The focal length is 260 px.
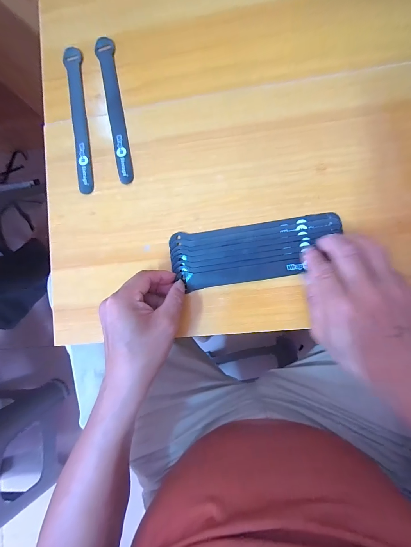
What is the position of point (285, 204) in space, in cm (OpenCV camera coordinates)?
(9.6, -8.2, 30.9)

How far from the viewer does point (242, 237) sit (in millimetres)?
313

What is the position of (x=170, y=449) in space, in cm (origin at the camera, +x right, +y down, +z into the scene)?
(-4.7, 23.7, 34.7)

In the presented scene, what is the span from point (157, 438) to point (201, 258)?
0.263 meters

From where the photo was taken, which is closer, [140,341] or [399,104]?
[140,341]

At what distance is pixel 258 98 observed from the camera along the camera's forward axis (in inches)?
12.66

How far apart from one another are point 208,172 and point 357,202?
0.589 feet

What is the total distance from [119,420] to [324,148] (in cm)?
37.1

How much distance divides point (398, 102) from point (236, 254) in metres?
0.258

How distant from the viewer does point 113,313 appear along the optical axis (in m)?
0.247

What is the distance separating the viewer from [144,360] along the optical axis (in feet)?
0.821

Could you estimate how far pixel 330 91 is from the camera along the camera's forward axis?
30.5cm

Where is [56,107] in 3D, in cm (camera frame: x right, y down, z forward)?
(-20.3, -22.6, 35.2)

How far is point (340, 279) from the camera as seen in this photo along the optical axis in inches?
9.20

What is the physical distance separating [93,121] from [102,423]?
36.7 centimetres

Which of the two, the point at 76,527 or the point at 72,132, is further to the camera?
the point at 72,132

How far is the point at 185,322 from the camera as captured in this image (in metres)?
0.307

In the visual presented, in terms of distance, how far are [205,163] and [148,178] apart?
0.248 ft

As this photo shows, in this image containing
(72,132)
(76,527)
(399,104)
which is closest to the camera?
(76,527)

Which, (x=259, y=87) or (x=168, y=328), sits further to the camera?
(x=259, y=87)

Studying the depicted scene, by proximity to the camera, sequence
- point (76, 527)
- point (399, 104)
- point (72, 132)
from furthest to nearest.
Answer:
point (72, 132) → point (399, 104) → point (76, 527)

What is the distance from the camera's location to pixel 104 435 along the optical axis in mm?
250

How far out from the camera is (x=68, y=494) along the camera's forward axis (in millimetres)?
253
